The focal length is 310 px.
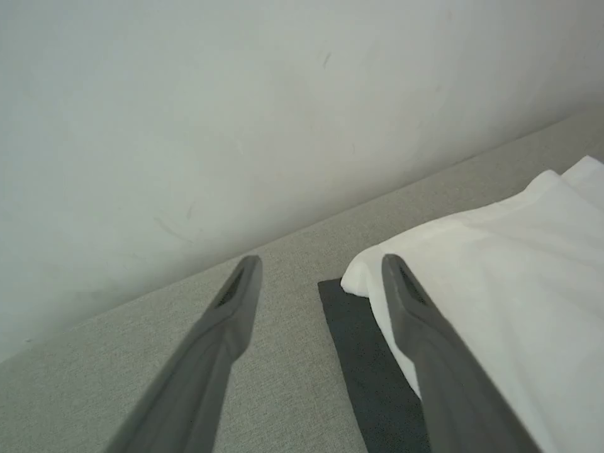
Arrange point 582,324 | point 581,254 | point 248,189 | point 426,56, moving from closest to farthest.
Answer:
1. point 582,324
2. point 581,254
3. point 426,56
4. point 248,189

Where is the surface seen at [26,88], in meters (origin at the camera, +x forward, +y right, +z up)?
(0.248, -0.213, 0.107)

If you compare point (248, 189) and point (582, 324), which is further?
point (248, 189)

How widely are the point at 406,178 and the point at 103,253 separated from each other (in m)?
0.446

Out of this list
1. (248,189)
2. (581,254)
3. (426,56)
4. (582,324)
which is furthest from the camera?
(248,189)

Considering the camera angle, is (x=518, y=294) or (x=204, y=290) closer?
(x=518, y=294)

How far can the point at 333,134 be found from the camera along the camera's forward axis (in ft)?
1.235

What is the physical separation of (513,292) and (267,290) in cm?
23.2

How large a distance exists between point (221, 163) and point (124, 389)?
0.790ft

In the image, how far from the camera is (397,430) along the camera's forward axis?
22.1cm

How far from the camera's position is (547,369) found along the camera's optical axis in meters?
0.219

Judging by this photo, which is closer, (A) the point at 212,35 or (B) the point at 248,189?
(A) the point at 212,35

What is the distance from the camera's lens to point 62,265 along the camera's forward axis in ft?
1.400

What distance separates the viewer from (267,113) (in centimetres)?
32.9

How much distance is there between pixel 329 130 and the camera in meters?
0.370

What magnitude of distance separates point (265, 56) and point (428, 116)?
0.234 metres

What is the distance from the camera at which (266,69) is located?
0.952 feet

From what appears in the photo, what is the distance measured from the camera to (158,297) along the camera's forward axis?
0.359 metres

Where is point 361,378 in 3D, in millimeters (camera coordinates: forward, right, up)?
(248, 48, -122)

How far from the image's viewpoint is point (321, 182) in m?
0.440

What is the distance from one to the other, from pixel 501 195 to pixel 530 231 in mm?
62

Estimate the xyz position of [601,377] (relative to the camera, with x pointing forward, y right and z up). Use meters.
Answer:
(0.207, 0.225, -0.115)

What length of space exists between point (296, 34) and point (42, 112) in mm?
223
